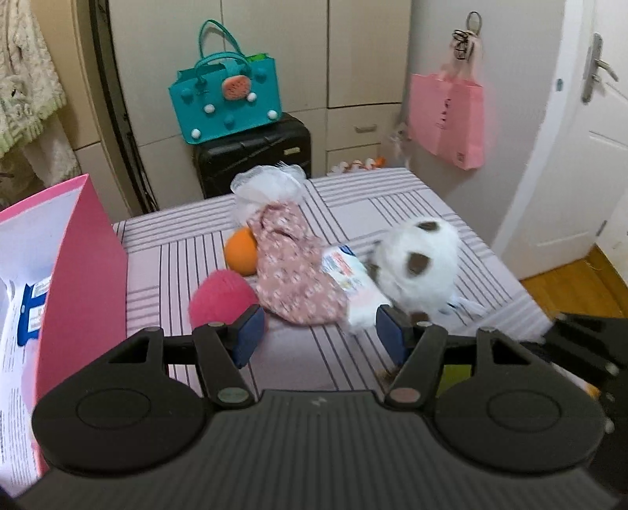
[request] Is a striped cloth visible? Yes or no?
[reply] Yes
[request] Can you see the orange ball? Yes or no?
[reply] Yes
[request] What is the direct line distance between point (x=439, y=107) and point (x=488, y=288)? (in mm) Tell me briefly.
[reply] In the real scene, point (x=439, y=107) and point (x=488, y=288) are separated by 766 mm, point to point.
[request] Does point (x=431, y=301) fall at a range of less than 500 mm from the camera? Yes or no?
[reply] Yes
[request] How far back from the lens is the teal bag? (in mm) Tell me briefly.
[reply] The z-distance from the camera to the teal bag is 712 mm.
